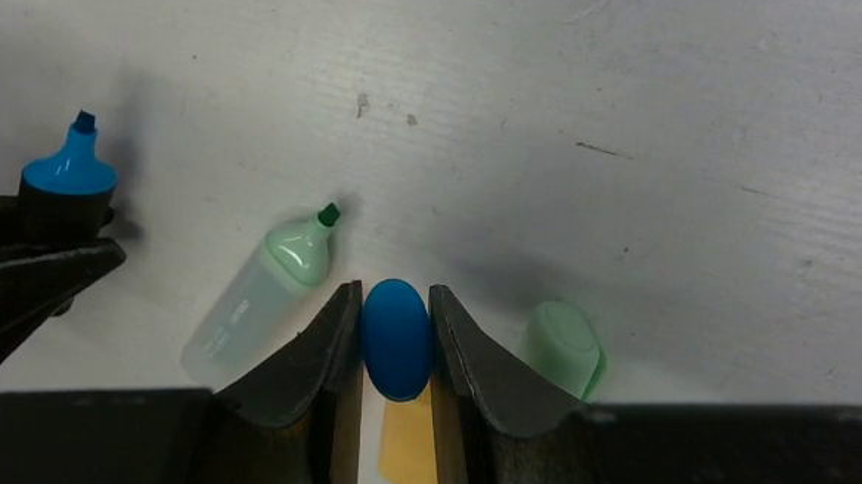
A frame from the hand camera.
### Which side of the mint cap at (563, 350), right or left, should a spoon go if it must sit between the mint cap at (563, 350) and the peach cap at (406, 455) in the picture?
left

### With x increasing toward the image's left edge, which of the mint cap at (563, 350) or the blue cap at (396, 338) has the smaller x?
the mint cap

